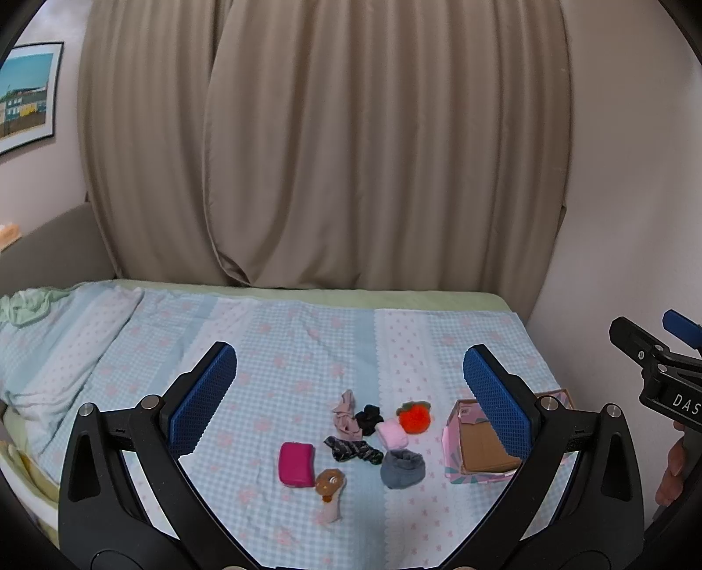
Operator: Tell me how far into the scene the brown-headed sock at [329, 495] sits, measured from the camera.
Robot: 38.2 cm
Operator: Is the point at [305, 94] located more distant from the camera compared to the point at [417, 412]? True or false?
Robot: True
Operator: Pick the nearer of the light blue checked cover at [281, 350] and the orange fuzzy toy at [413, 416].
Robot: The orange fuzzy toy
Operator: Pick the nearer of the beige cloth at [346, 416] and the point at [277, 90].
Robot: The beige cloth at [346, 416]
Operator: The black patterned scrunchie at [353, 450] is how far from the camera?
Robot: 47.4 cm
Operator: What's the camera's distance to the point at [123, 293]?
Robot: 83.3 cm
Operator: What distance separates the grey rolled sock at [402, 468] from the camera?
Robot: 40.4 cm
Operator: Between the light blue checked cover at [281, 350] and the brown-headed sock at [329, 495], what's the distance?
Robot: 44.3 cm
